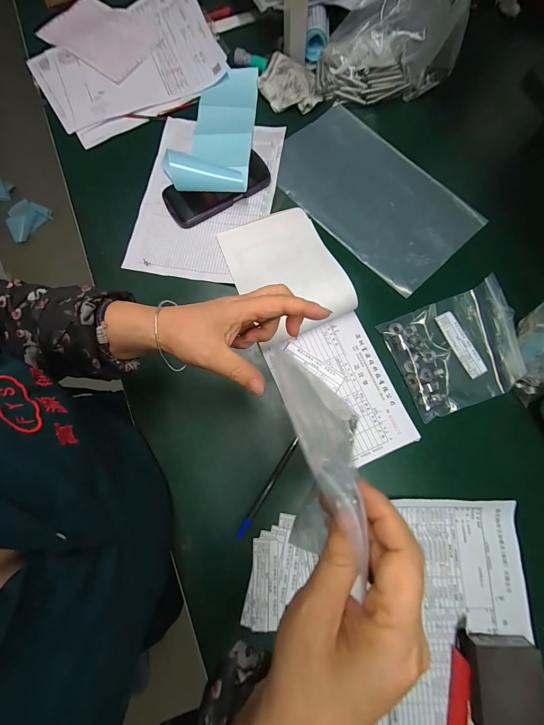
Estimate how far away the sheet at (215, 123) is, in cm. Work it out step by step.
Edges: (230, 69), (230, 192)
True size ≈ 19.9 cm
Size in the image = 192 - 69 = 123 px
Focal length ≈ 300 px
Distance from the camera = focal length * true size / size in the image = 300 * 19.9 / 123 = 48.5 cm
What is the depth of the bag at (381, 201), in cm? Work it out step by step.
Edges: (293, 134), (447, 261)
True size ≈ 31.8 cm
Size in the image = sqrt((447 - 293)^2 + (261 - 134)^2) = 200 px
Distance from the camera = focal length * true size / size in the image = 300 * 31.8 / 200 = 47.7 cm
